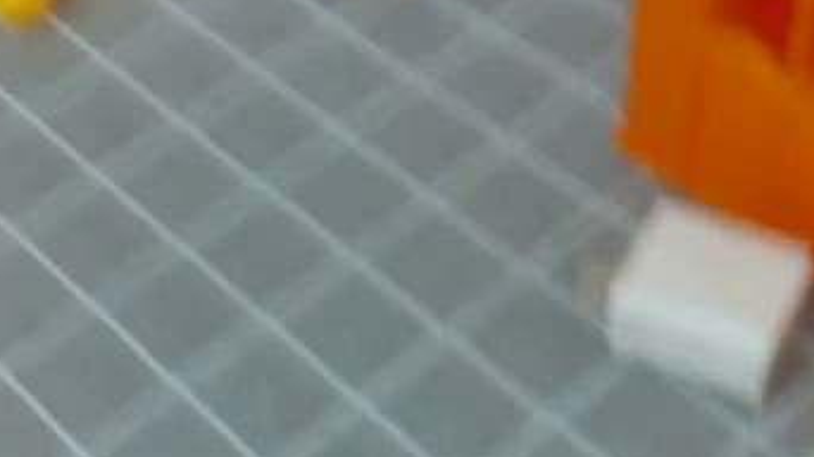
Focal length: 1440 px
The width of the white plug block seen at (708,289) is six centimetres.
